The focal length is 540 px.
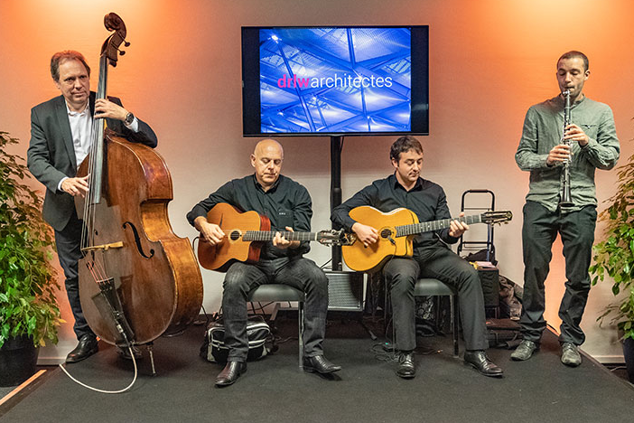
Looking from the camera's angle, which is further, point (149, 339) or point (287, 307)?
point (287, 307)

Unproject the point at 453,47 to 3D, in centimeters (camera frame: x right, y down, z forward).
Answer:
(101, -121, 400)

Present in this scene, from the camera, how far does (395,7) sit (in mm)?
3979

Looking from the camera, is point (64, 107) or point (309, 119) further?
point (309, 119)

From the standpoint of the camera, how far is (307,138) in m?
4.10

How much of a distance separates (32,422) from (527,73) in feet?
12.4

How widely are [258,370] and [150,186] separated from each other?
114 cm

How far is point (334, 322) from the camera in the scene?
3.91 meters

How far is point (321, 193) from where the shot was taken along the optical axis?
4113 mm

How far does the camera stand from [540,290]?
3.06m

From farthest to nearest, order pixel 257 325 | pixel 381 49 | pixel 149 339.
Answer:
pixel 381 49 > pixel 257 325 > pixel 149 339

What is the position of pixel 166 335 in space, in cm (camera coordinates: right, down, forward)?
(-97, 80, 351)

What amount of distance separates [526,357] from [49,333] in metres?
2.92

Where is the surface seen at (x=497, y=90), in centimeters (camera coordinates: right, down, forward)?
(134, -90, 403)

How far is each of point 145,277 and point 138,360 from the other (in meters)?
0.76

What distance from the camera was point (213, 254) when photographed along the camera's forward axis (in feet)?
10.1

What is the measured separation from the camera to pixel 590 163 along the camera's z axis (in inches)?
119

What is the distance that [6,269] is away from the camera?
333 centimetres

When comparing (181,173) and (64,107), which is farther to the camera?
(181,173)

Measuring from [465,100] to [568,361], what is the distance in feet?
6.54

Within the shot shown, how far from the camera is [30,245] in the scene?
3.56 meters

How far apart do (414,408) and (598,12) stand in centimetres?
322

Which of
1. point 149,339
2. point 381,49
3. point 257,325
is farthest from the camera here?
point 381,49
